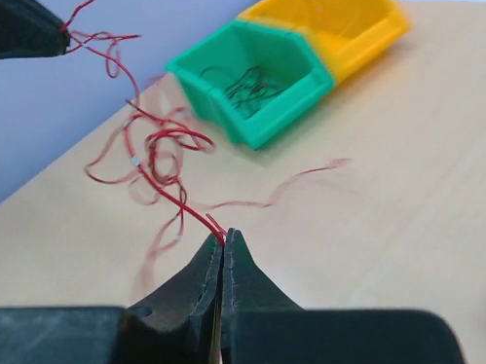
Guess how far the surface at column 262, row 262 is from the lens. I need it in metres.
0.328 metres

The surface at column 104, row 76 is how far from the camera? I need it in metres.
0.659 metres

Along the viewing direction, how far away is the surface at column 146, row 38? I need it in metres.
0.685 metres

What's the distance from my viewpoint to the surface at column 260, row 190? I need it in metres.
0.390 metres

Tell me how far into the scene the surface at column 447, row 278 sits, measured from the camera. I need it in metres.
0.262 metres

